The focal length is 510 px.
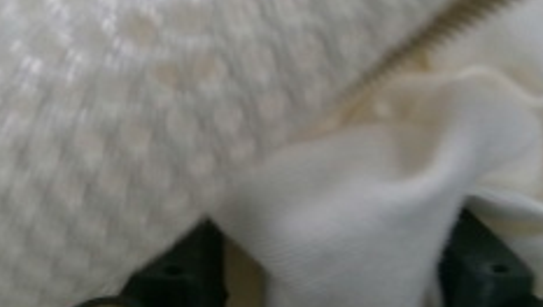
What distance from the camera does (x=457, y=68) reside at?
0.10m

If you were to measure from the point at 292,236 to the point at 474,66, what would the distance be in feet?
0.18

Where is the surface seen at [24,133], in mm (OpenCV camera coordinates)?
(-39, -3, 79)

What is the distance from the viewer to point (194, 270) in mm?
75

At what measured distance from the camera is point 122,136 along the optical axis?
3.11 inches

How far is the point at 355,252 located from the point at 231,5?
4.2cm

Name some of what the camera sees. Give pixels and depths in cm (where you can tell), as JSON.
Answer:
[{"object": "white garment", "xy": [350, 273], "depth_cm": 7.5}, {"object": "zipper teeth", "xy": [490, 3]}, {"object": "mesh", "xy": [1, 98]}]

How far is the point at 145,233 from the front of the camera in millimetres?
86

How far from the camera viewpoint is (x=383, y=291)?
75 millimetres

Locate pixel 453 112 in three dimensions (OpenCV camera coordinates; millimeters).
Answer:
(31, -7, 88)

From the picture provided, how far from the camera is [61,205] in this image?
0.08 metres

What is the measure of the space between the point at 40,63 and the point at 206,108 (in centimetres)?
2.7

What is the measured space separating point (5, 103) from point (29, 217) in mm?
18

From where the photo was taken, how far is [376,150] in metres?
0.08

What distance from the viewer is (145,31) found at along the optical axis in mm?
80
